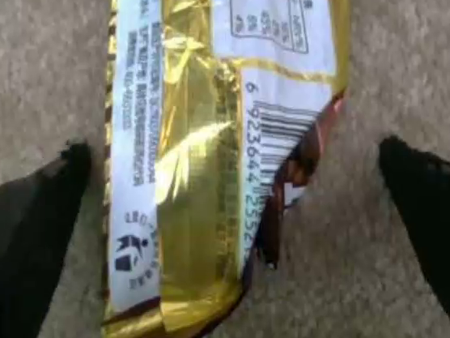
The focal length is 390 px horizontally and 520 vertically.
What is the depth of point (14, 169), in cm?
12.2
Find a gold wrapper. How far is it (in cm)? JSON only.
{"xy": [216, 116], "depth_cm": 9.5}
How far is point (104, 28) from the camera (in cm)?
12.9
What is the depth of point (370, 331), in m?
0.117
